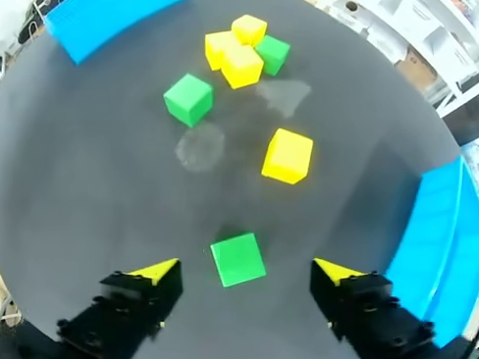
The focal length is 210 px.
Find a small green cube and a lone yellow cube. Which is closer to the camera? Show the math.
Small green cube: pixel (239, 259), depth ≈ 12.4 cm
Lone yellow cube: pixel (288, 155), depth ≈ 14.9 cm
Compare the depths: 12.4 < 14.9
Closer to the camera: small green cube
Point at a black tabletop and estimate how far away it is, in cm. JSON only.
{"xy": [100, 186], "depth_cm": 14.9}
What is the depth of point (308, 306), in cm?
15.5
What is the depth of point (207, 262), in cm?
15.2
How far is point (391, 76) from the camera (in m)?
0.240
